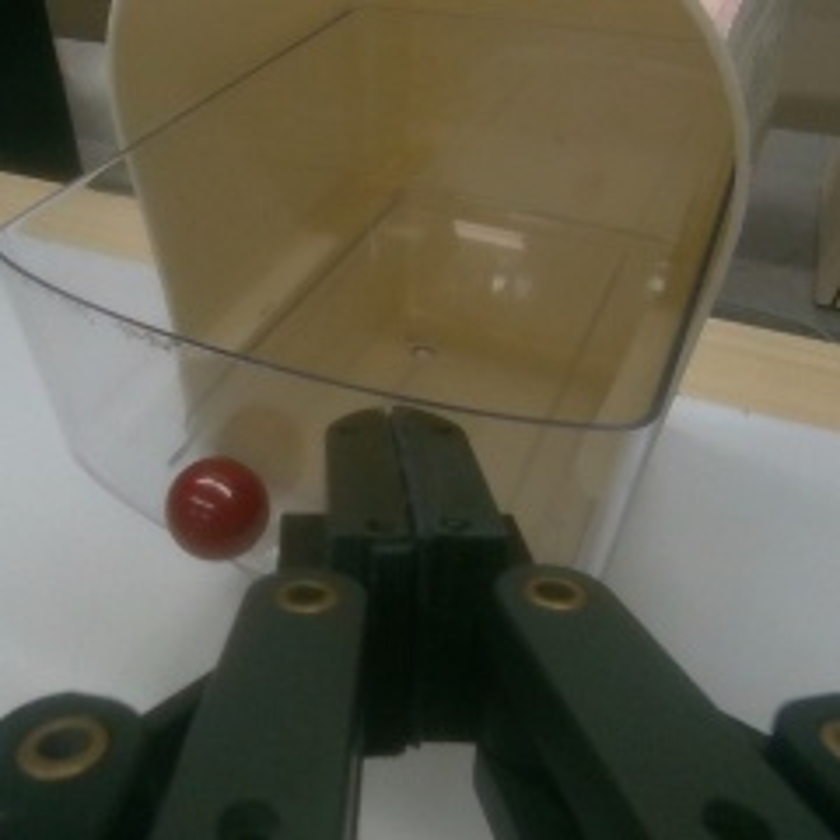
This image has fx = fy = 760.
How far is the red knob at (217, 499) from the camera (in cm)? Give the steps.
Physical size ≈ 2.0 cm
Edge pixels: (217, 456), (217, 558)
Apparent size = 558 - 456 = 102 px
Distance from the camera = focal length × physical size / apparent size = 760 × 2.0 / 102 = 14.9 cm
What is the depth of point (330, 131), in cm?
24.3
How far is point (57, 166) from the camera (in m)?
1.422
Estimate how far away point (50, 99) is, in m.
1.365
